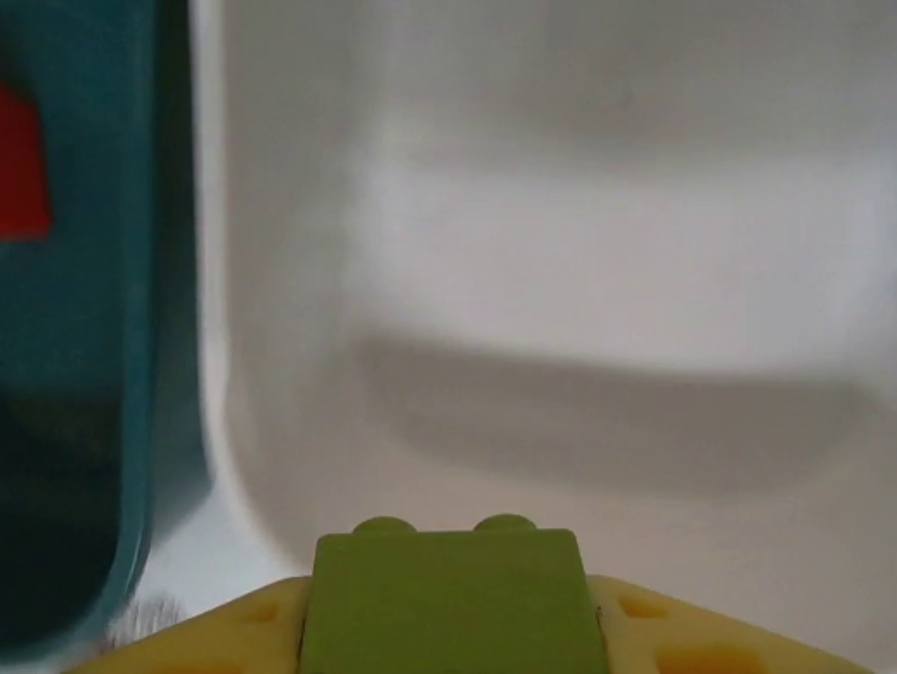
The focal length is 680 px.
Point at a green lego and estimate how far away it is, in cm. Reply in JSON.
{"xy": [452, 648], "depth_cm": 6.9}
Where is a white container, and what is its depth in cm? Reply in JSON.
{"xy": [594, 234], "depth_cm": 17.7}
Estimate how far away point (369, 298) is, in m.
0.183
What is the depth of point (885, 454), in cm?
17.5
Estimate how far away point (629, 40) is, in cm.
16.8
